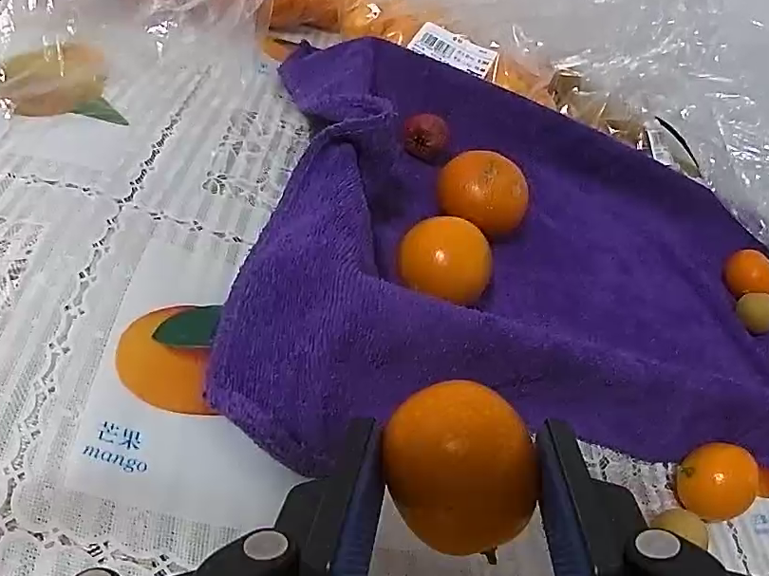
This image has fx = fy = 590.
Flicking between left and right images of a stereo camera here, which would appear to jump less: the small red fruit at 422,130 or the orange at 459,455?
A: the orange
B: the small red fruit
B

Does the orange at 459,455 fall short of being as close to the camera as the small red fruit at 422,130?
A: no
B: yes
A

